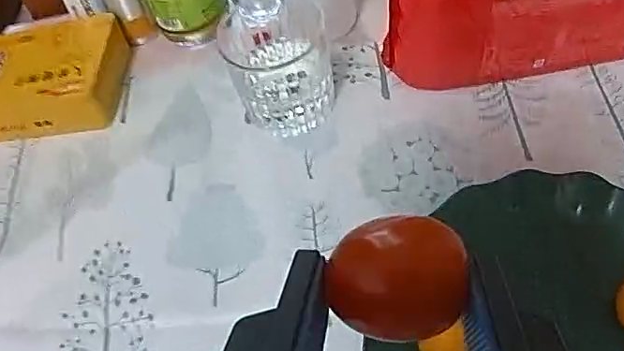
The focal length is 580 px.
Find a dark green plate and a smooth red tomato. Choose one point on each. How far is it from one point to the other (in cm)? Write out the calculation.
Dark green plate: pixel (568, 240), depth ≈ 38.0 cm
Smooth red tomato: pixel (396, 277), depth ≈ 10.9 cm
Difference across the image ≈ 13.4 cm
Depth difference = 38.0 - 10.9 = 27.1 cm
Straight-line distance = √(difference across the image² + depth difference²) = √(13.4² + 27.1²) = 30.2 cm
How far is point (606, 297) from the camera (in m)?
0.35
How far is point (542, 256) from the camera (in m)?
0.38
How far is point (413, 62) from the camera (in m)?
0.45
